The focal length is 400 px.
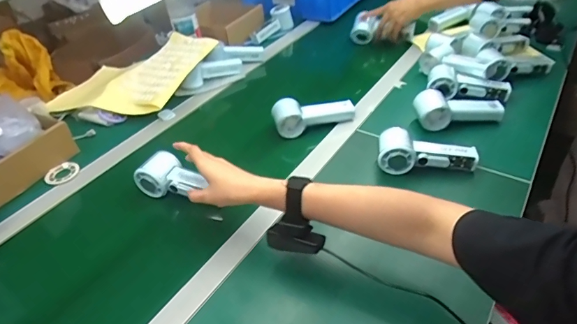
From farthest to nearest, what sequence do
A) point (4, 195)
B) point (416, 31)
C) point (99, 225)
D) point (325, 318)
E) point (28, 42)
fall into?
point (28, 42), point (416, 31), point (99, 225), point (4, 195), point (325, 318)

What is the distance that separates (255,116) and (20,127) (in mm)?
612

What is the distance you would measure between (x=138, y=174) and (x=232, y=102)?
0.54 metres

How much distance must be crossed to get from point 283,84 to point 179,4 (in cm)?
33.0

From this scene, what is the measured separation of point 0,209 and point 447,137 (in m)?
0.84

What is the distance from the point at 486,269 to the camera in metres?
0.37

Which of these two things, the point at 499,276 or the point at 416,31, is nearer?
the point at 499,276

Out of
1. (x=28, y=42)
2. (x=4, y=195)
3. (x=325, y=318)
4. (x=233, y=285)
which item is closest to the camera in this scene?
(x=325, y=318)

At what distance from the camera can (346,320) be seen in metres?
0.46

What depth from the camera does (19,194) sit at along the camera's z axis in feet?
2.33

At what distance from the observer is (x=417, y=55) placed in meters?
1.06

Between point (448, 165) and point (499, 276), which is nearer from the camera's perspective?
point (499, 276)

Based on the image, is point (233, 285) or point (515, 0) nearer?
point (233, 285)

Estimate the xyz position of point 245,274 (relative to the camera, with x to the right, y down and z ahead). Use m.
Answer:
(-0.059, 0.153, 0.543)

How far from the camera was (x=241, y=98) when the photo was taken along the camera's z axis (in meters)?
1.12

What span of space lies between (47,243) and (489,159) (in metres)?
0.91

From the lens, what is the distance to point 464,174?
0.64 m

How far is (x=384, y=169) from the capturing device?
649 millimetres

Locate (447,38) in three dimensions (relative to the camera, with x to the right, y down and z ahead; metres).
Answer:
(0.349, -0.271, 0.875)

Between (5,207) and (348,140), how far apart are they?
636mm

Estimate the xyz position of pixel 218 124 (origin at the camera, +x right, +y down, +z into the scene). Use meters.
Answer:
(-0.212, -0.113, 1.202)

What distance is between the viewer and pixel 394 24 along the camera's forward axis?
1.13 meters

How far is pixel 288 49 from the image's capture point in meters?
1.25
